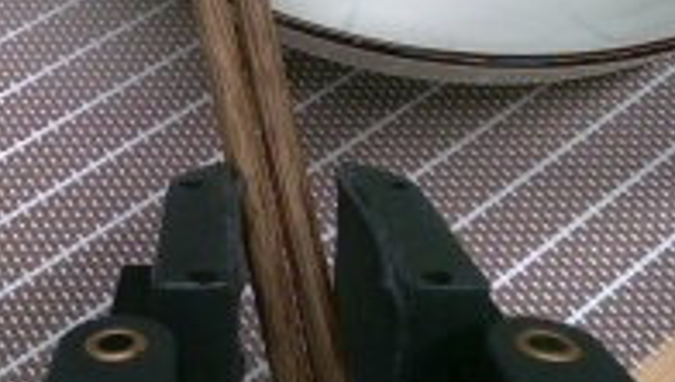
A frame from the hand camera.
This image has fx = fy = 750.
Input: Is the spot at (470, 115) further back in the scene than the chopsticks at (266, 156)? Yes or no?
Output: Yes
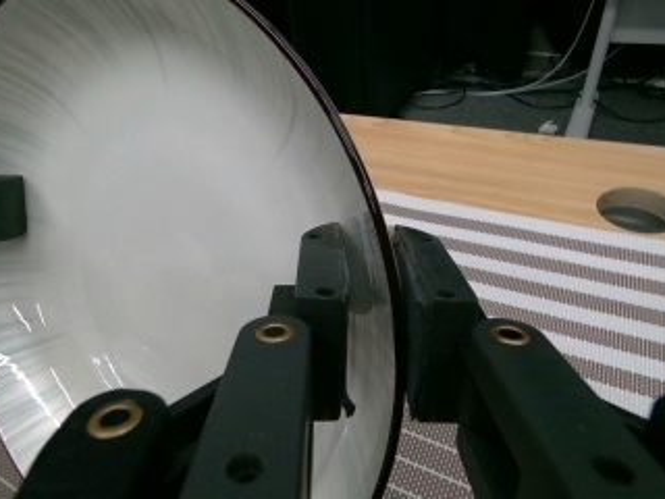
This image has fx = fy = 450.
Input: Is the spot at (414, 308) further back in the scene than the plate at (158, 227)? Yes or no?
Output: No
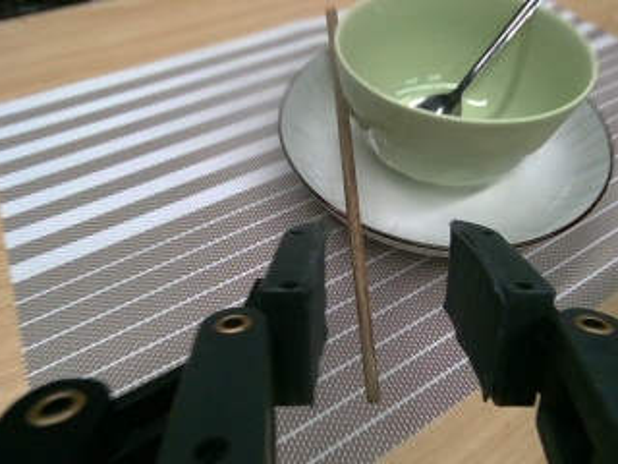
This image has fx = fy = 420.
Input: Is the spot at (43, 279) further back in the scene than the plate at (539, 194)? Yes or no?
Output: No
